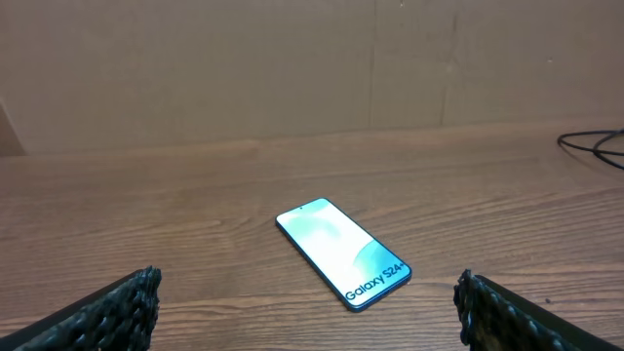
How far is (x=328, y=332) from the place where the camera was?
0.260 metres

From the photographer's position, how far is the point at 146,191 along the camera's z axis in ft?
1.523

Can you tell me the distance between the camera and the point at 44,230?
15.62 inches

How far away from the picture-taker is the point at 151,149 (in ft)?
1.930

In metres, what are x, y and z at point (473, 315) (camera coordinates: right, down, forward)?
(0.047, 0.041, 0.091)

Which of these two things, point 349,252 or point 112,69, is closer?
point 349,252

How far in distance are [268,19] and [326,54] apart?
11.0 cm

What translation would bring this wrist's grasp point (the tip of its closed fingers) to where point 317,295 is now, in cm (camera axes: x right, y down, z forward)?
(0.5, 7.7, 19.7)

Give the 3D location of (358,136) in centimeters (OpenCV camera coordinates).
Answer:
(8.6, -7.6, 59.8)

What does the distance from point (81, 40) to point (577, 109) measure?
923mm

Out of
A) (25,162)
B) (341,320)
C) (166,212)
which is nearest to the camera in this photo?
(341,320)

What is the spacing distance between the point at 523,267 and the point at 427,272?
0.095m

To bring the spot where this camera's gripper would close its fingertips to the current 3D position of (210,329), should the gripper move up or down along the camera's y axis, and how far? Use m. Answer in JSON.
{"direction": "down", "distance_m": 0.096}

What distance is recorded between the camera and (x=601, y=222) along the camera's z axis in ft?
1.181

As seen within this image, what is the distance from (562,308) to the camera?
0.268 meters

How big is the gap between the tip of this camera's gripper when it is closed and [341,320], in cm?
19.8

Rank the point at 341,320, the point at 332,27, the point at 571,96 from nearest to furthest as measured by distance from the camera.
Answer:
1. the point at 341,320
2. the point at 332,27
3. the point at 571,96

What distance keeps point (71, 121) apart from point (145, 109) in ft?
0.449

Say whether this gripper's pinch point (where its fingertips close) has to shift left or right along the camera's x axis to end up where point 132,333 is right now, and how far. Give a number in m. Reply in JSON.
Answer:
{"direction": "left", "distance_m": 0.047}

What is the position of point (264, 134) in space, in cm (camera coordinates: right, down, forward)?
(-9.2, -8.0, 60.5)

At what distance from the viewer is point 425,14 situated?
0.530 m

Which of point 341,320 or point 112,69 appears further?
point 112,69

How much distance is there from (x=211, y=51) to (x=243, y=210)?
291 millimetres

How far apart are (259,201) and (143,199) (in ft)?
0.555

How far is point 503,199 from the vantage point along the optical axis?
0.407 metres

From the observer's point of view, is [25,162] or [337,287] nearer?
[337,287]

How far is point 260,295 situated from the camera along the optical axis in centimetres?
29.5
